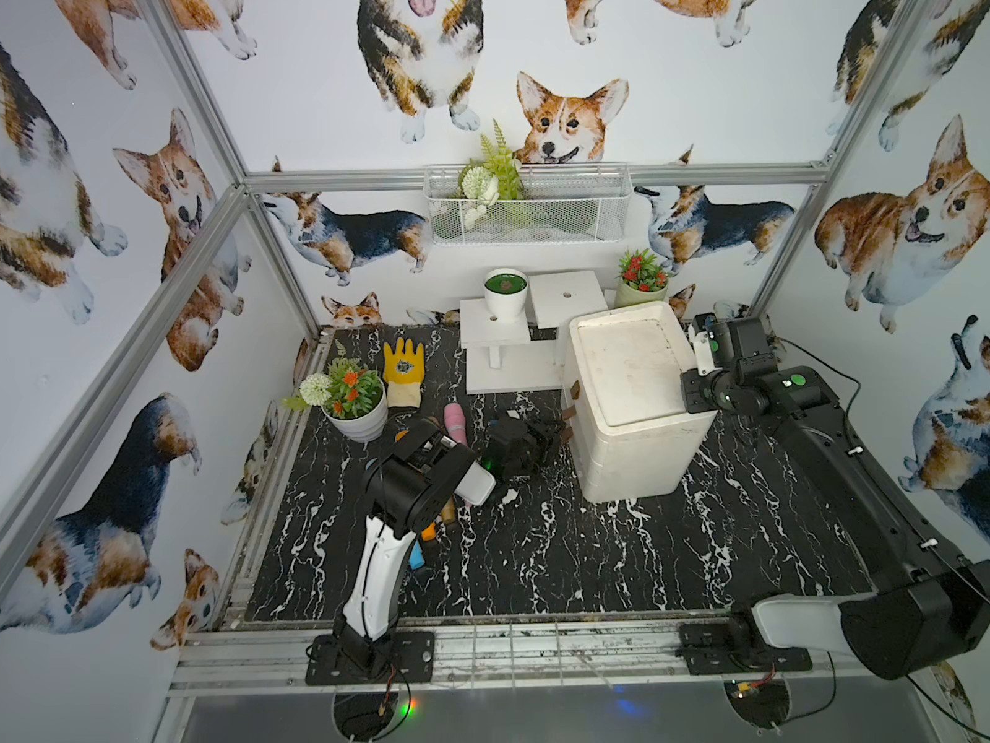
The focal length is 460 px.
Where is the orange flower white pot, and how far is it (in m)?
(351, 398), 0.917 m
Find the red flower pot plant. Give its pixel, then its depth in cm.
(643, 279), 94.7 cm
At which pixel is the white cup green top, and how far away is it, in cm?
(506, 289), 98.2 cm
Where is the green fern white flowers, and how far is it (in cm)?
(490, 189), 82.1 cm
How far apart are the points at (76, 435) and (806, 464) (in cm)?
83.8
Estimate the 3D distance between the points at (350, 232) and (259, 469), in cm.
55.6
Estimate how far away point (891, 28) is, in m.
0.773
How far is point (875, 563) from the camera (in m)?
0.436
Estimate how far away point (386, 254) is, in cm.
110.2
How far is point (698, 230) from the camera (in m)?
1.075
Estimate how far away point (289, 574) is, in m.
0.843
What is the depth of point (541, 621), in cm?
80.5
